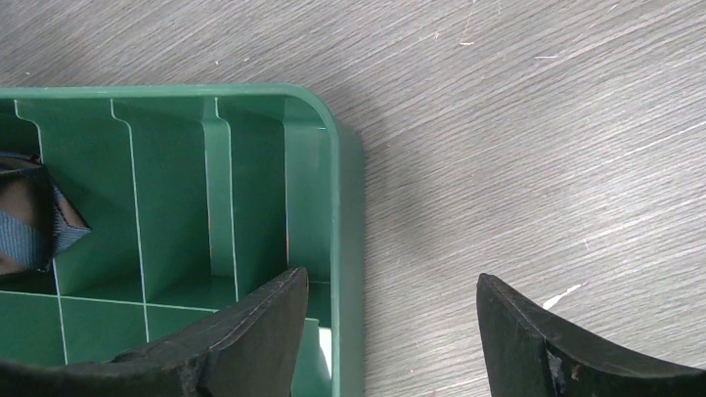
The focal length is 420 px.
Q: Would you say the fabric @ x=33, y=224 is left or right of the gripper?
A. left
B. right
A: A. left
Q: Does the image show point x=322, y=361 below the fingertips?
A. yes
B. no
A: A. yes
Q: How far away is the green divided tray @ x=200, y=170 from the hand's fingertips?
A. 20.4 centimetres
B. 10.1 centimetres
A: A. 20.4 centimetres
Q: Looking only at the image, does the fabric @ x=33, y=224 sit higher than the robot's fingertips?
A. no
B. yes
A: B. yes
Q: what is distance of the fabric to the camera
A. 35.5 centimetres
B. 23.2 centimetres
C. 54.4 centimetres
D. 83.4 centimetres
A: B. 23.2 centimetres
